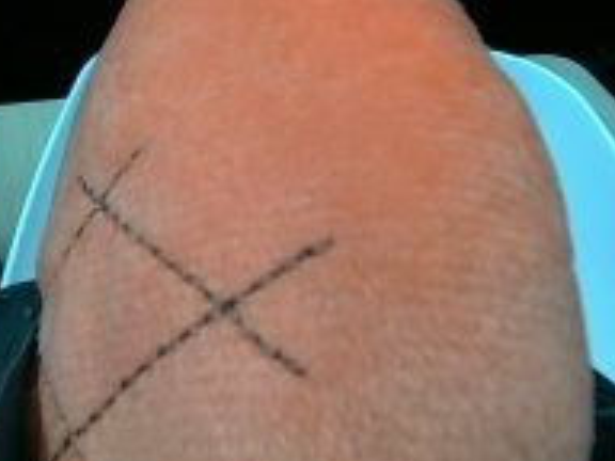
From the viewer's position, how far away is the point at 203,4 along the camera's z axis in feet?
0.257

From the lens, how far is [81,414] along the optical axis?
67mm

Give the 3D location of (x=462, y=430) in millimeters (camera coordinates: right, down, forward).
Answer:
(12, 16, 58)

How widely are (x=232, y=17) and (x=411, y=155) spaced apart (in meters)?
0.026

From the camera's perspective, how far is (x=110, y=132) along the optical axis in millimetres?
76

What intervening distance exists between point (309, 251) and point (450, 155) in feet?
0.050

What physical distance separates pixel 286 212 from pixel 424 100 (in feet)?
0.055

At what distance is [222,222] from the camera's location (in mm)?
65

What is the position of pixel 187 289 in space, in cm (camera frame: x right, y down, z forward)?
(-1.1, 0.5, 6.4)

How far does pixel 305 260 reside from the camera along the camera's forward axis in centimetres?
6.2

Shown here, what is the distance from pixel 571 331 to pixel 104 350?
0.043m

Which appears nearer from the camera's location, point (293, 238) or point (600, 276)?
point (293, 238)

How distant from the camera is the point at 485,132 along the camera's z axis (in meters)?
0.068

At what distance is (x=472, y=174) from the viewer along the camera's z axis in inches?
2.56

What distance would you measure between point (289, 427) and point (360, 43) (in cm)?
3.8

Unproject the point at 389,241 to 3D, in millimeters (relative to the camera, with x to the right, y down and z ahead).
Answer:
(7, 1, 62)

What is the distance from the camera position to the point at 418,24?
0.247 ft

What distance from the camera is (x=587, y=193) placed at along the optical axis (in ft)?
0.899

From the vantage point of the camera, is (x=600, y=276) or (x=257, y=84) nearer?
(x=257, y=84)

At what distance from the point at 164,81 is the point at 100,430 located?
0.122 ft
